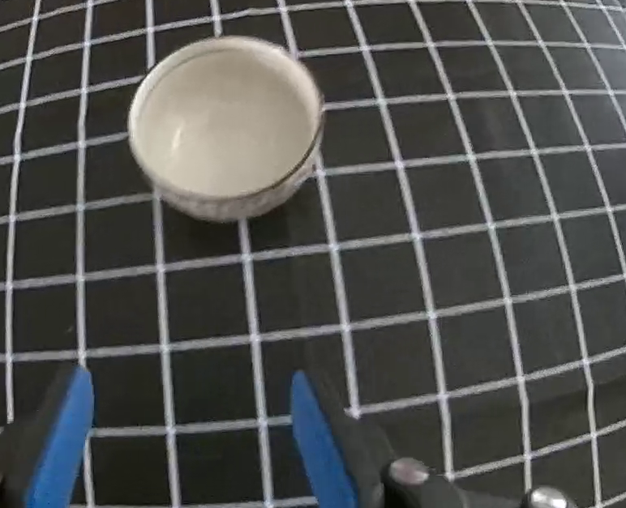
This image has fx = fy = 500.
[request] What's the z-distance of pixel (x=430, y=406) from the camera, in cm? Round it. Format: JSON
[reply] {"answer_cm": 26}
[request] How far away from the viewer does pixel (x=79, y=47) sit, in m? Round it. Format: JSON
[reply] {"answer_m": 0.32}
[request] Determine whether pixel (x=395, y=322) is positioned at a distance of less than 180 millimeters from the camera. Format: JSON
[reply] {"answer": false}
